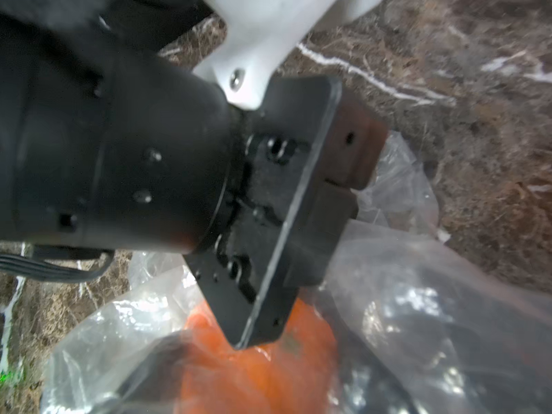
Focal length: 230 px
(1) what is distance between the point at (x=248, y=144) and the point at (x=140, y=379)
Give it in millimeters. A rough figure will do.
Solution: Around 72 mm.
(2) At what distance from the camera does the point at (x=140, y=379) appear? Give it in millimeters. A rough figure will do.
Solution: Roughly 64 mm.
(3) Which lies at a shorter distance from the camera: the point at (x=248, y=144) or the point at (x=35, y=296)?
Solution: I'd say the point at (x=248, y=144).
(4) The point at (x=231, y=186) is it farther from camera than the point at (x=457, y=69)? Answer yes or no.
Solution: no
(5) Range to the point at (x=273, y=88)? Give it in millimeters. A rough figure will do.
Solution: Estimated at 64 mm.
